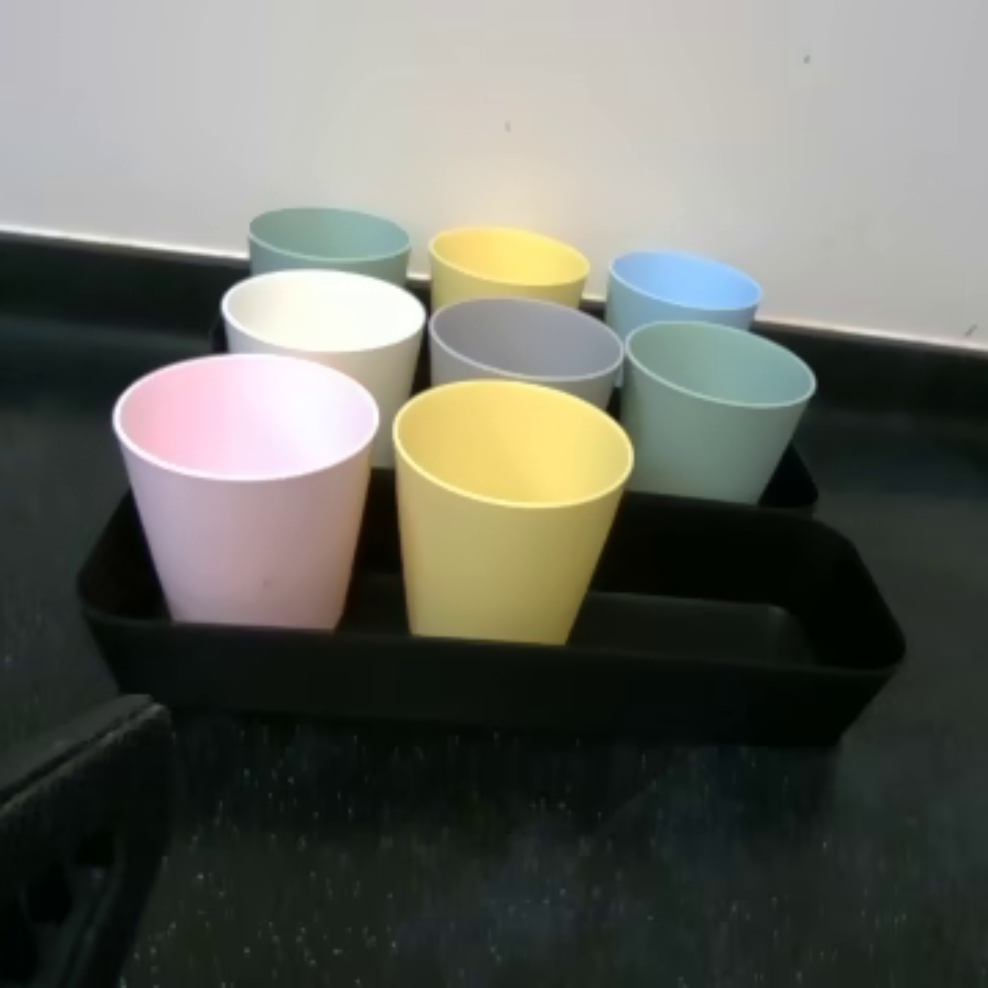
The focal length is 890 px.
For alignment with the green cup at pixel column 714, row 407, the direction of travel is right.
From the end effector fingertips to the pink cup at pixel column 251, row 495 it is 16.8 centimetres.
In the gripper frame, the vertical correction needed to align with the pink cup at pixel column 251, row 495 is 3.2 centimetres down.
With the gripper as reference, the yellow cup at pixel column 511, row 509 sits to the left.
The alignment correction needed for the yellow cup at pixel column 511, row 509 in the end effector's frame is 2.0 centimetres left and 3.7 centimetres down.
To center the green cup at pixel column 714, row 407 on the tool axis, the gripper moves 4.4 centimetres right and 4.2 centimetres down.
